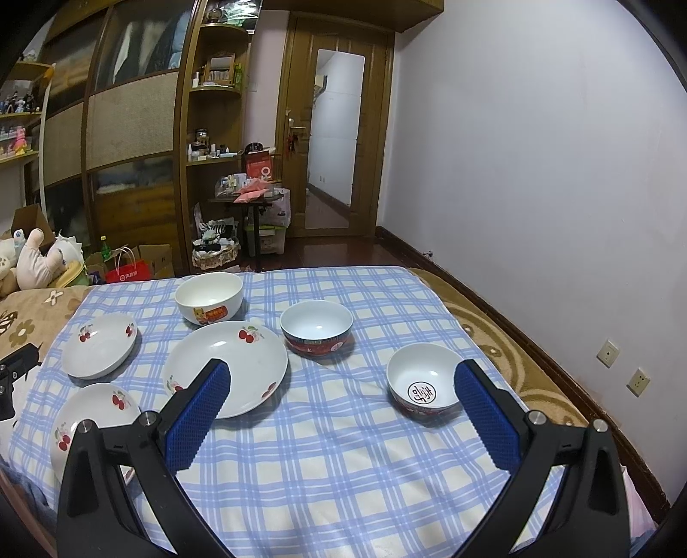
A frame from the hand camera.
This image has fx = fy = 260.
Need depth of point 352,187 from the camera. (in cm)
215.1 centimetres
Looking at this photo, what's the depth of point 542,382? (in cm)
35.2 centimetres
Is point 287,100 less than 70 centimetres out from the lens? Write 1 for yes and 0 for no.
0
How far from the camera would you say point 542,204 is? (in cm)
89.0 centimetres
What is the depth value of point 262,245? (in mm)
1723 millimetres
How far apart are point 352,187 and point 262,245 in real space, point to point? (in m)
0.943 metres
